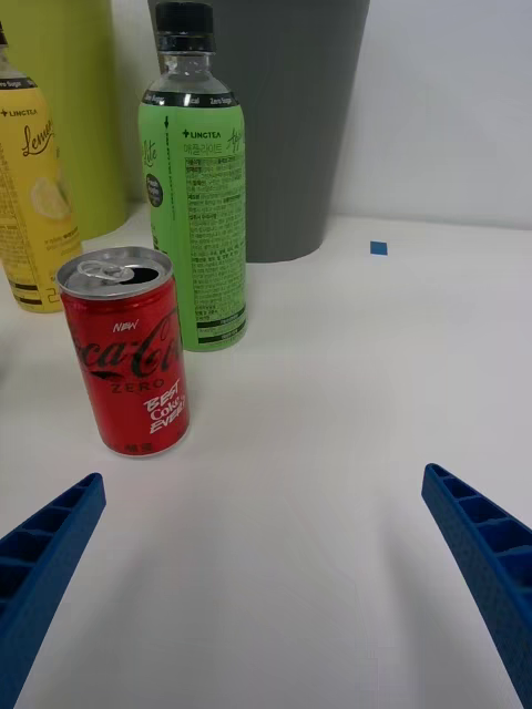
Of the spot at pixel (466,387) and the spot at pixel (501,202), the spot at pixel (501,202) is higher.
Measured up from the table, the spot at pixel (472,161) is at 7.7 cm.
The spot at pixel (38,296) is 1.8 cm above the table.
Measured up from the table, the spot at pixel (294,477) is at 0.0 cm.
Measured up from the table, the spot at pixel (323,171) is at 8.8 cm.
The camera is 19.2 cm above the table.
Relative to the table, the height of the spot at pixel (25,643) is 9.0 cm.
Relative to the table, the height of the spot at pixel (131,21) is 20.6 cm.
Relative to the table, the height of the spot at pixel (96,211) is 3.0 cm.
